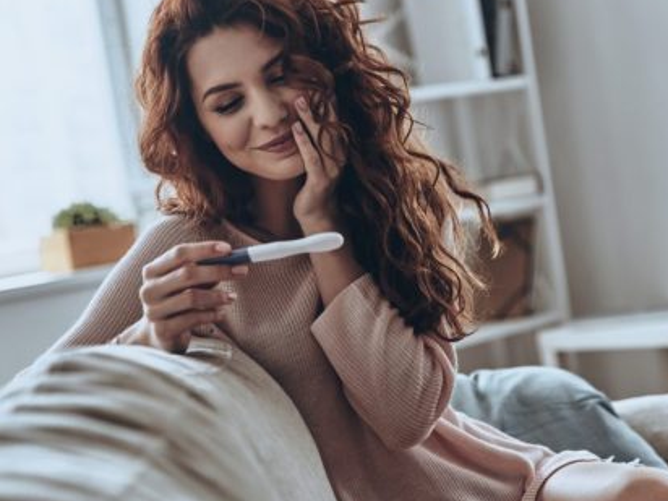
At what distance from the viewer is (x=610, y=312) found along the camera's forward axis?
4188 mm

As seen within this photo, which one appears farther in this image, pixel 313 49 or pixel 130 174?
pixel 130 174

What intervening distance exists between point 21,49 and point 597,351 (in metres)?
1.87

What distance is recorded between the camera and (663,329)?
3661 millimetres

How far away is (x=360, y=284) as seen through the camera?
63.4 inches

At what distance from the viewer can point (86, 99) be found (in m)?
3.97

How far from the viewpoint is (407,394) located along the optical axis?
1528 millimetres

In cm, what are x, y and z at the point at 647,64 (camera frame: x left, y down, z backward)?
(-91, -54, -418)

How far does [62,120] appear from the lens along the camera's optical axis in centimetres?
393

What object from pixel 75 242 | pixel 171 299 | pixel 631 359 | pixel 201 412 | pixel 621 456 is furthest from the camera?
pixel 631 359

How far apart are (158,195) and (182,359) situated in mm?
717

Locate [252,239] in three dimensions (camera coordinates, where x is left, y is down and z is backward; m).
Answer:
(0.09, -0.01, -1.68)

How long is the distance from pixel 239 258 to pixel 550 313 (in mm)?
2968

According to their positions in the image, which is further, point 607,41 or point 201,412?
point 607,41

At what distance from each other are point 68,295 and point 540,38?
1.75m

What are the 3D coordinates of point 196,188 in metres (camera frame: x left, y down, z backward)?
(0.16, -0.07, -1.71)

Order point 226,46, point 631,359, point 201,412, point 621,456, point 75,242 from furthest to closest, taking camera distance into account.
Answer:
point 631,359
point 75,242
point 621,456
point 226,46
point 201,412

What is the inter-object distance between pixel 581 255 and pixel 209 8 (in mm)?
2999

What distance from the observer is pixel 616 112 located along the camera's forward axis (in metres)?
4.29

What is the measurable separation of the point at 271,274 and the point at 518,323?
2588 millimetres

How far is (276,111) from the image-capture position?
1.62 meters

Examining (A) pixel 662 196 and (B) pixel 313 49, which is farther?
(A) pixel 662 196

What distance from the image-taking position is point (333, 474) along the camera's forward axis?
1.53m
